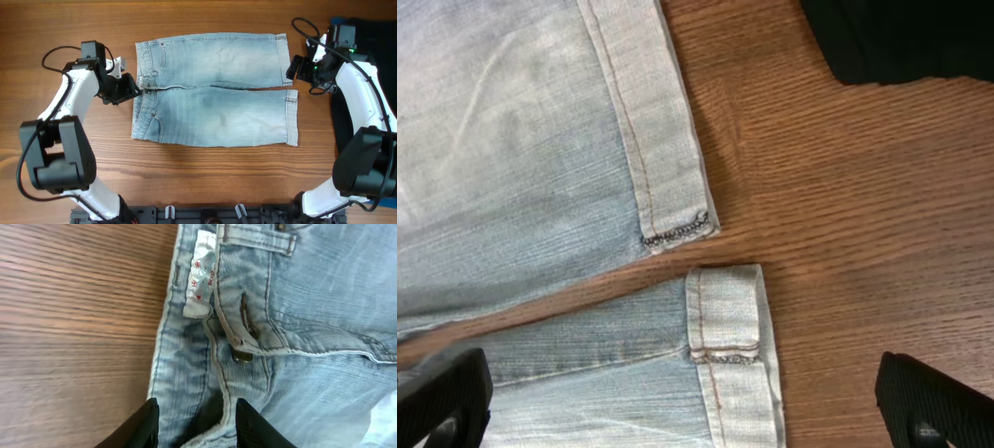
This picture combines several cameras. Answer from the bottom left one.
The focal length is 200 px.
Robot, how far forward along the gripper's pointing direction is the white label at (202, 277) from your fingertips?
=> 50 millimetres from the fingertips.
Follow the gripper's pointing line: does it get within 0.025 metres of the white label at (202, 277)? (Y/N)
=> N.
